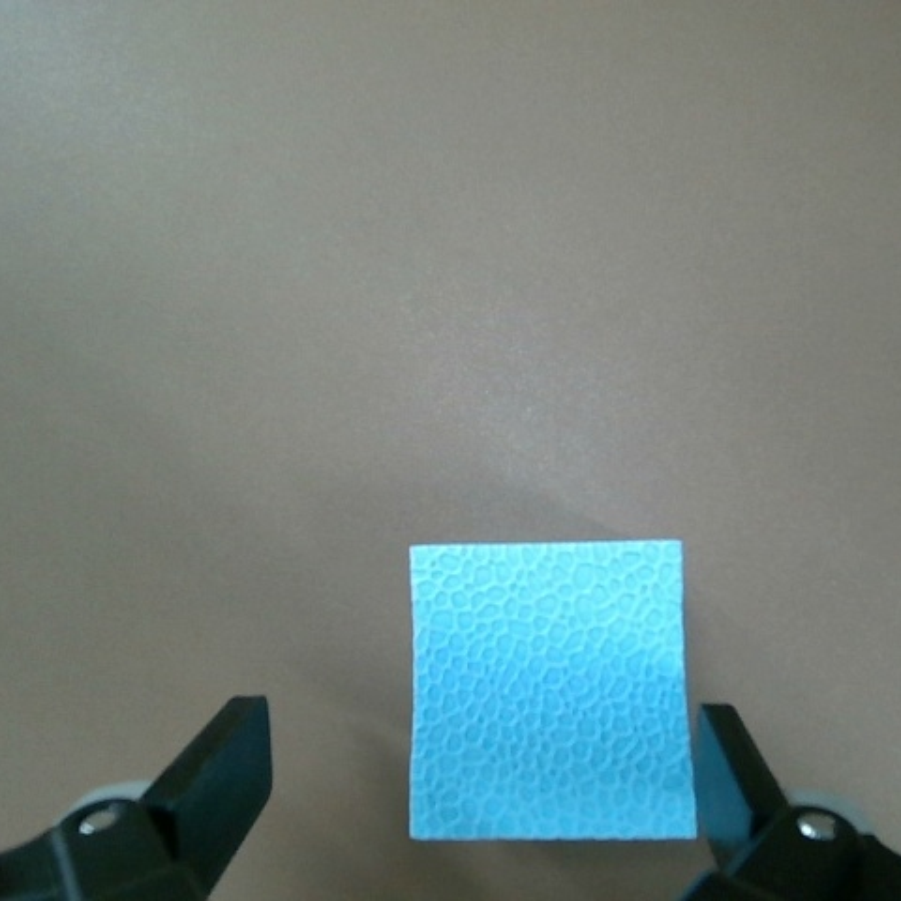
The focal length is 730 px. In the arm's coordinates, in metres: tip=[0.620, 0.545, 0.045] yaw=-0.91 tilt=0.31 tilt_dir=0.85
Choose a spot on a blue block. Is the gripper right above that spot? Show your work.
Blue block: at (552, 686)
Going straight down, the gripper lands at: (490, 717)
Gap right in the image ~ 0.015 m
Gap up in the image ~ 0.008 m
Image right, in the arm's axes = (cos(yaw), sin(yaw)) = (cos(-0.91), sin(-0.91)) = (0.614, -0.790)
Image up, in the arm's axes = (-sin(yaw), cos(yaw)) = (0.790, 0.614)
Move = gap right * image right + gap up * image up = 0.015 * (0.614, -0.790) + 0.008 * (0.790, 0.614) = (0.016, -0.007) m
Goal = tip + move = (0.620, 0.545) + (0.016, -0.007) = (0.636, 0.538) m
Length of the move = sqrt(0.016**2 + (-0.007)**2) = 0.017 m
Lined up (within 0.02 m)? 0.017 < 0.02, so yes
